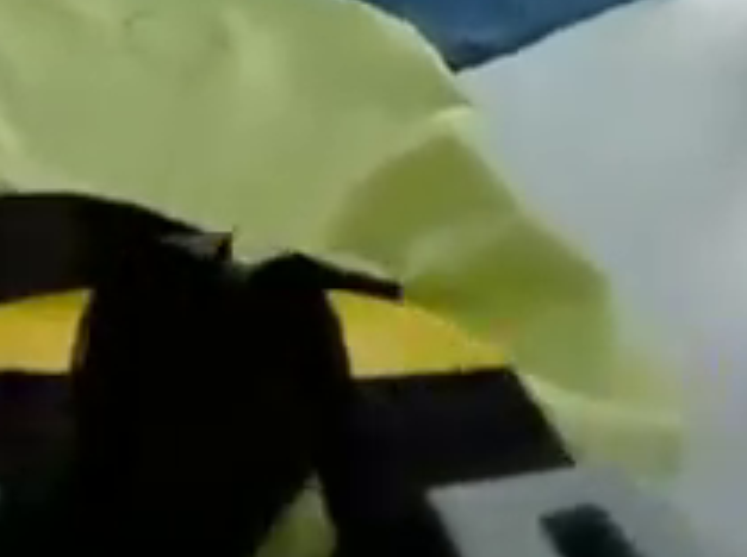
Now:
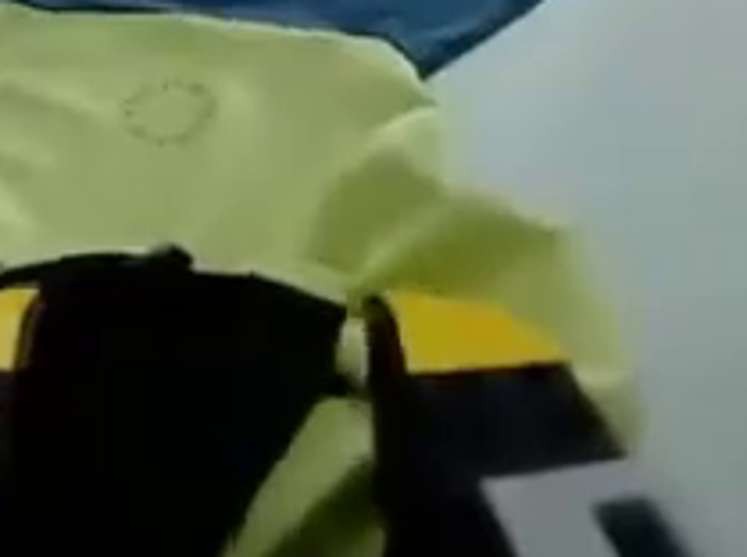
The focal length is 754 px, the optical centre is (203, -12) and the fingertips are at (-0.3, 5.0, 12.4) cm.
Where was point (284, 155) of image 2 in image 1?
[306, 121]
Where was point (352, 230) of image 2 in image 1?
[391, 225]
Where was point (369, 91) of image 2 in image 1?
[401, 73]
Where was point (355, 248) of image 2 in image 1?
[396, 246]
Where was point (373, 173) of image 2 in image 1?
[419, 165]
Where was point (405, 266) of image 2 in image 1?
[460, 277]
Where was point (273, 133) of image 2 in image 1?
[294, 94]
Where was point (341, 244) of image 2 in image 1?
[379, 239]
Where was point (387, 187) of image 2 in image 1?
[436, 185]
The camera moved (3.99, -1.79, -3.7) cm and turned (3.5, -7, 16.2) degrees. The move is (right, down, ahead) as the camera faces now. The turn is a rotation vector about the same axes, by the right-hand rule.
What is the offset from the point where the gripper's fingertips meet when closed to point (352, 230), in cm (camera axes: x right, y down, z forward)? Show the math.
Match in image 1: (391, 225)
Lens distortion: significant, but it mostly cancels in the depth
Corrected for the turn = (391, 225) rotated by (-3.5, 7, -16.2) degrees = (567, 208)
Disparity in x = 567 - 352 = 215 px
Pixels from centre = 567 - 203 = 364 px
Depth = (focal length × move right - pixels from centre × move ahead) / disparity = (754 × 3.99 - 364 × (-3.7)) / 215 = (3008.46 - (-1346.8)) / 215 = 4355.26 / 215 = 20.3 cm
Right of the camera ≈ 4.2 cm
Down from the camera ≈ 6.9 cm
Offset = (right, down, depth) - fingertips = (4.2, 6.9, 20.3) - (-0.3, 5.0, 12.4) = (4.5, 1.9, 7.9) cm
Between the fingers? no
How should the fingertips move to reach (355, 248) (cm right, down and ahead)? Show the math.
Match in image 1: (396, 246)
Lens distortion: significant, but it mostly cancels in the depth
Corrected for the turn = (396, 246) rotated by (-3.5, 7, -16.2) degrees = (579, 229)
Disparity in x = 579 - 355 = 224 px
Pixels from centre = 579 - 203 = 376 px
Depth = (focal length × move right - pixels from centre × move ahead) / disparity = (754 × 3.99 - 376 × (-3.7)) / 224 = (3008.46 - (-1391.2)) / 224 = 4399.66 / 224 = 19.6 cm
Right of the camera ≈ 4.2 cm
Down from the camera ≈ 7.2 cm
Offset = (right, down, depth) - fingertips = (4.2, 7.2, 19.6) - (-0.3, 5.0, 12.4) = (4.5, 2.2, 7.2) cm
Between the fingers? no
